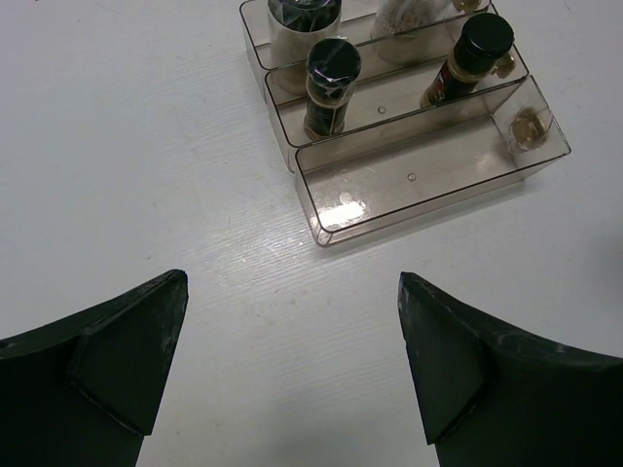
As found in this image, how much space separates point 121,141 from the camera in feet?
1.249

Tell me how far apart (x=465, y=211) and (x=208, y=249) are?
25.4 centimetres

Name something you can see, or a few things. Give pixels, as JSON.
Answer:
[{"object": "clear stepped rack", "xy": [428, 169]}]

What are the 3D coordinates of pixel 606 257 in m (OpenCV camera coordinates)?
(0.298, 0.020, 0.372)

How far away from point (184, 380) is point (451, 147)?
1.123 ft

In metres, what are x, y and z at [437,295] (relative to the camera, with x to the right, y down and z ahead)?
(0.040, 0.017, 0.114)

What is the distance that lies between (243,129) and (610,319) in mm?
400

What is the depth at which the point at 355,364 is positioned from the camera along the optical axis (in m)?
0.342

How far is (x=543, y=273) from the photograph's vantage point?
36.6cm

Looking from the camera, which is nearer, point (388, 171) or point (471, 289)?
point (471, 289)

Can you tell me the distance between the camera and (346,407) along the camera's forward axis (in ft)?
1.093

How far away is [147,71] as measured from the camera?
40.0 cm

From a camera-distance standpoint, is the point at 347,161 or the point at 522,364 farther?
the point at 347,161

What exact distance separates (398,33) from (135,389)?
0.366 meters

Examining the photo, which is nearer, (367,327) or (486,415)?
(486,415)

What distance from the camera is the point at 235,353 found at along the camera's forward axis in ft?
1.115

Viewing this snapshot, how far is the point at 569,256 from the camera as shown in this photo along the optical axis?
0.371 metres

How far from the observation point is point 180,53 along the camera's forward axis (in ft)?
1.332
